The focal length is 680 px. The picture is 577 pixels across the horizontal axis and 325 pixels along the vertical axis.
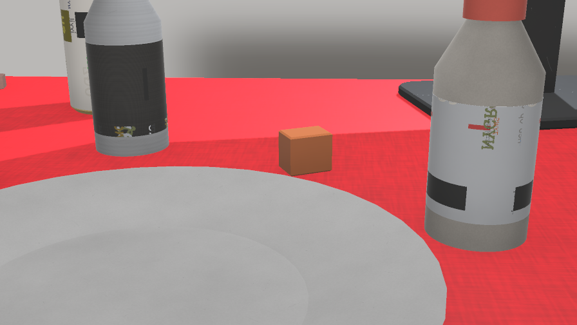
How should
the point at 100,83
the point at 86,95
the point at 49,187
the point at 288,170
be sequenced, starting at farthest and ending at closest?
the point at 86,95, the point at 100,83, the point at 288,170, the point at 49,187

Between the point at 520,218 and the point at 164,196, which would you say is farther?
the point at 164,196

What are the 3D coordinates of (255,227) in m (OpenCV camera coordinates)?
(-0.018, 0.035, 0.359)

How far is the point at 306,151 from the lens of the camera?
0.45 metres

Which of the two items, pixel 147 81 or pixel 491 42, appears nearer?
pixel 491 42

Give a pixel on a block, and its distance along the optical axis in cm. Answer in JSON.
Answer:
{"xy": [305, 150], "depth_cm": 45.3}

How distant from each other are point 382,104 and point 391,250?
35.5cm

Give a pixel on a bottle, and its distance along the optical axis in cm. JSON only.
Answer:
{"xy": [484, 131], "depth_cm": 32.6}

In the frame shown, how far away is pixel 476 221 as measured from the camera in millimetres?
341

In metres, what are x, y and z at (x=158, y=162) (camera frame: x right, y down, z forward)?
(-0.093, 0.000, 0.485)

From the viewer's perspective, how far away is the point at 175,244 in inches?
13.65

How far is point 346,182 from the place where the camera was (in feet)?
1.46

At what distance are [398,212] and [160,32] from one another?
0.736 ft

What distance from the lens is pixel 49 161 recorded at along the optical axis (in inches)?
19.26

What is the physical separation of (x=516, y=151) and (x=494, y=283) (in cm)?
6.6

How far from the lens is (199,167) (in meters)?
0.41

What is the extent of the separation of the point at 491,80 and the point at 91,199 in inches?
8.88

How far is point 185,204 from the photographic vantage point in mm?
383

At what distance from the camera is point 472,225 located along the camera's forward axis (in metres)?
0.34
